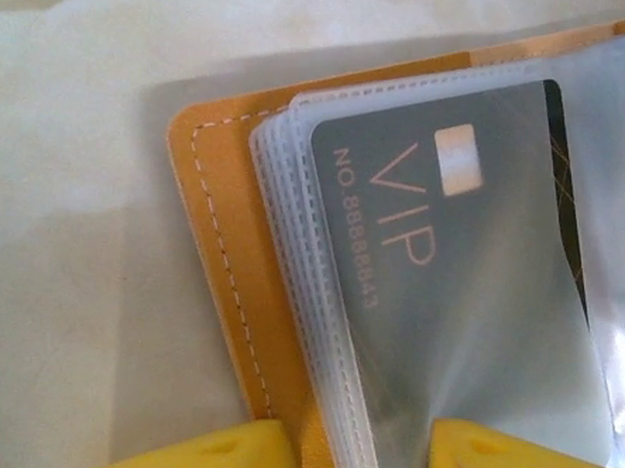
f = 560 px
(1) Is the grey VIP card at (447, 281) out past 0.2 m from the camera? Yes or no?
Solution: no
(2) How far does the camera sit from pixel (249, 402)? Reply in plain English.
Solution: About 0.088 m.
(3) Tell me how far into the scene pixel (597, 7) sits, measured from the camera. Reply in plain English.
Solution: That's 0.126 m.
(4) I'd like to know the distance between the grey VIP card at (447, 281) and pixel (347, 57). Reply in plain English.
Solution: My estimate is 0.044 m.
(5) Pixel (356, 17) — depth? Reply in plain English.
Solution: That's 0.100 m.
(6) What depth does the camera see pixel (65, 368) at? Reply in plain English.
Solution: I'd estimate 0.082 m.
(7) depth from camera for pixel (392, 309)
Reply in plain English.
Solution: Looks like 0.086 m.
